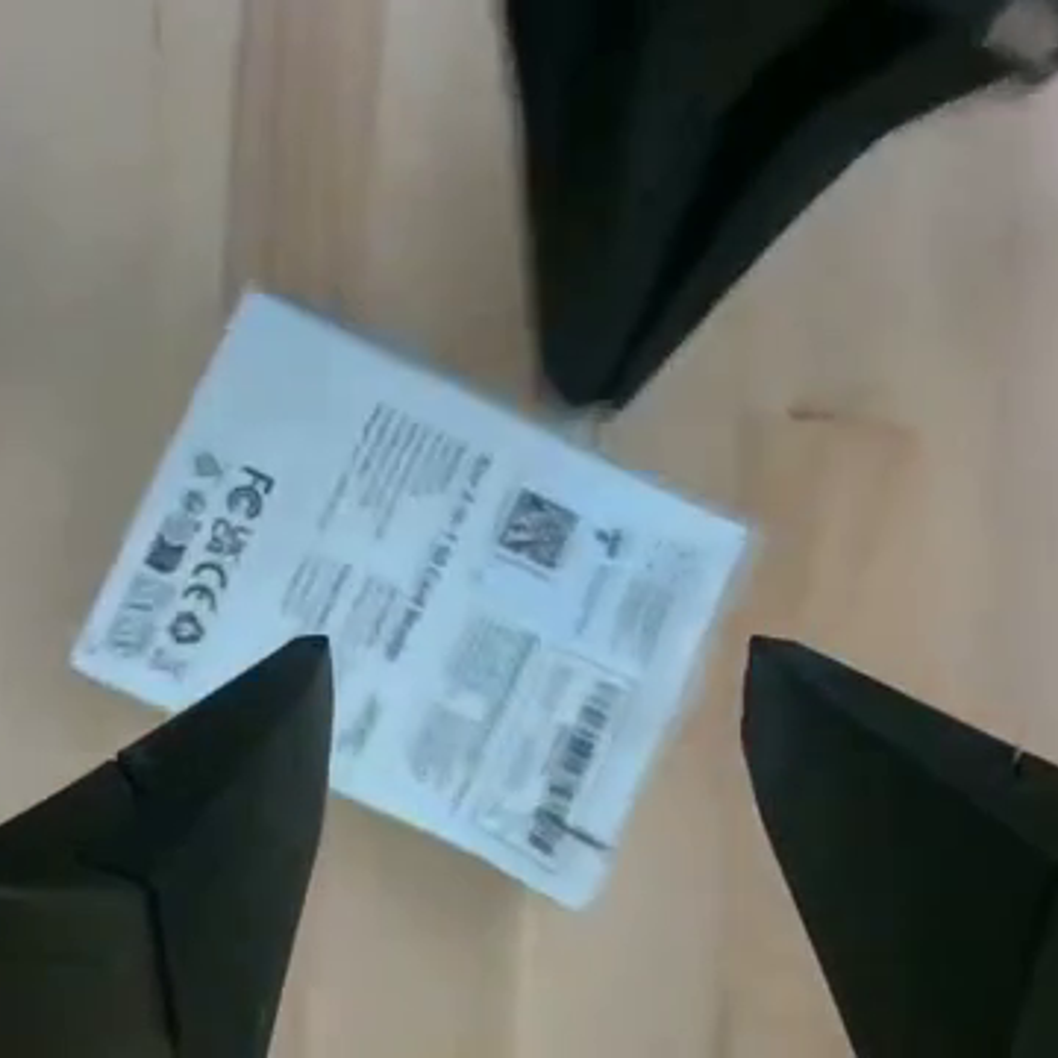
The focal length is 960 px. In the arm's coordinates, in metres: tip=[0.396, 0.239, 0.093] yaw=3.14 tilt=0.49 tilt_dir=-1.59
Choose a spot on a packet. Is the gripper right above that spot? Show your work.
Packet: at (409, 598)
Where the gripper would land: (518, 680)
Offset right in the picture ≈ -0.021 m
Offset up in the picture ≈ 0.016 m
Picture right, in the arm's axes = (cos(yaw), sin(yaw)) = (cos(3.14), sin(3.14)) = (-1.000, 0.002)
Picture up, in the arm's axes = (-sin(yaw), cos(yaw)) = (-0.002, -1.000)
Move = offset right × picture right + offset up × picture up = -0.021 × (-1.000, 0.002) + 0.016 × (-0.002, -1.000) = (0.021, -0.016) m
New position = tip + move = (0.396, 0.239) + (0.021, -0.016) = (0.417, 0.223) m
Distance to move = √(0.021² + (-0.016)²) = 0.026 m
Lined up (within 0.02 m)? 0.026 ≥ 0.02, so no
